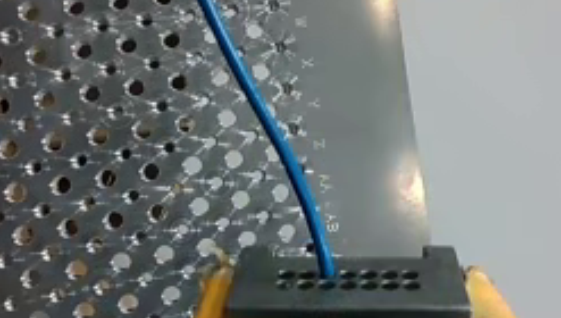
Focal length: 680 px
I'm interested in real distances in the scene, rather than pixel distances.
[INFO] the point at 171,287 to the point at 7,51 dist: 5 in
[INFO] the point at 543,253 range from camera: 14 in
[INFO] the point at 3,110 camera distance: 13 in
[INFO] sensor-to-point at 55,98 distance: 13 in
[INFO] the point at 7,51 depth from viewpoint: 13 in
[INFO] camera-to-point at 26,269 distance: 13 in
[INFO] distance from camera to the point at 171,287: 13 in
